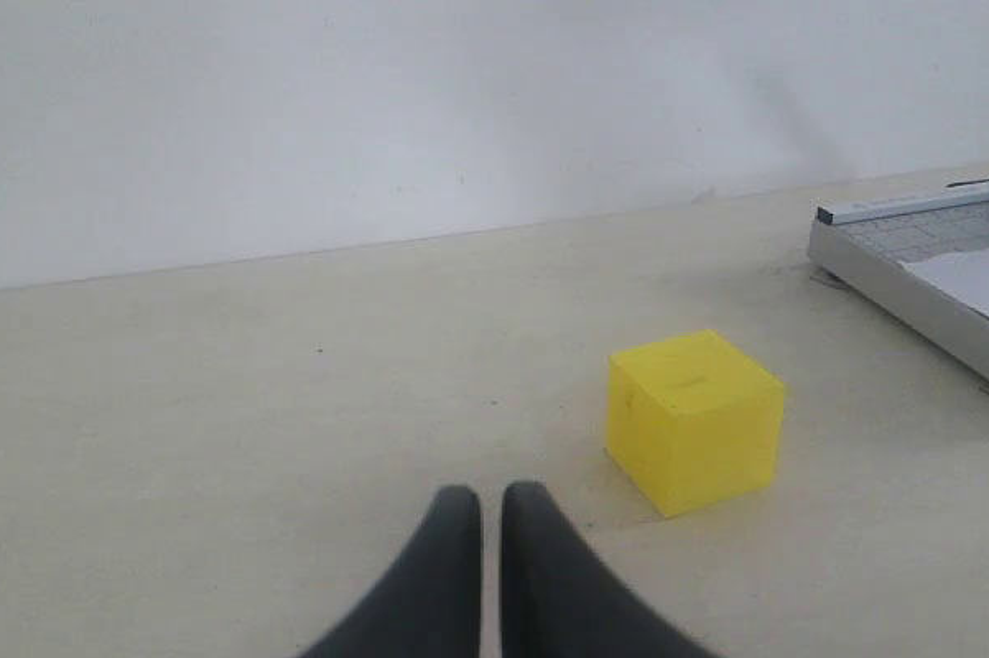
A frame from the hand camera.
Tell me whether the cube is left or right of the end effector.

Confirmed: right.

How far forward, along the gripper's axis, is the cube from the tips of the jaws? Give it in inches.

About 8.8 inches.

